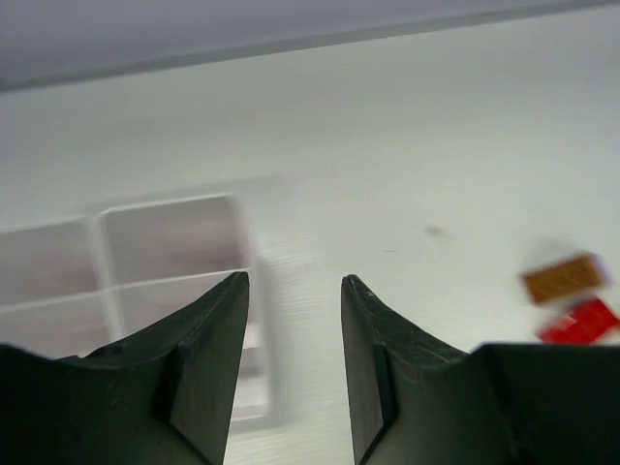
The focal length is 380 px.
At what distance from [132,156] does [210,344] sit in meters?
0.38

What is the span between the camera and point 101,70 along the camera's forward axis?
467 mm

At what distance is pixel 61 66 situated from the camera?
469 mm

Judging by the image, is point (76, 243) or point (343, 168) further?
point (343, 168)

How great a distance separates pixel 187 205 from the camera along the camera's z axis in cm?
25.6

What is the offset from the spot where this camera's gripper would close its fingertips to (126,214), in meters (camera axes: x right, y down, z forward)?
(-0.115, -0.033, 0.103)

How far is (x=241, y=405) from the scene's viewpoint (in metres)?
0.33

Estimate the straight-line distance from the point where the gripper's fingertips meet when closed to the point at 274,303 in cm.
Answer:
21.6

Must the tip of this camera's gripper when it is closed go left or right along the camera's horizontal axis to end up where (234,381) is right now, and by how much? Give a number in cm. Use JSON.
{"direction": "left", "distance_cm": 1.9}

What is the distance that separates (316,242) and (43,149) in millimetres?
327

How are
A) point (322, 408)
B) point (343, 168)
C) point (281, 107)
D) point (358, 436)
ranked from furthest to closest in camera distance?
point (281, 107) → point (343, 168) → point (322, 408) → point (358, 436)

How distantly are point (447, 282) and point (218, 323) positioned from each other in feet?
1.01

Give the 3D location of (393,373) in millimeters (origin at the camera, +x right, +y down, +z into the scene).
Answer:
(14, 22, 61)

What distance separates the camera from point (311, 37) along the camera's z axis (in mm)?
484

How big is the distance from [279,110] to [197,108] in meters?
0.10

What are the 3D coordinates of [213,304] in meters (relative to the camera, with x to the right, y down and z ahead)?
(-0.026, 0.019, 0.108)

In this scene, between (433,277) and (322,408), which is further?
(433,277)

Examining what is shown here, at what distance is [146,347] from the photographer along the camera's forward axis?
0.08 meters

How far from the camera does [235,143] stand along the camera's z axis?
0.42 meters

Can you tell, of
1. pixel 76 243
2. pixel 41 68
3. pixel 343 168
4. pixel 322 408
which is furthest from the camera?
pixel 41 68

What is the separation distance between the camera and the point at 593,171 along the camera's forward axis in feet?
1.32

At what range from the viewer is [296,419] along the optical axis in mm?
327

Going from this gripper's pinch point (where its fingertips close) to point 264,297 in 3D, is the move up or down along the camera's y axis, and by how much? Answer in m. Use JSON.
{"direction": "down", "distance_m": 0.039}

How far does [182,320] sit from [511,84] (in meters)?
0.49

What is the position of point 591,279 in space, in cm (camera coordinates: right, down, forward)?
(24.0, 3.4, 31.4)

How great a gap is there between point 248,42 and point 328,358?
395 millimetres
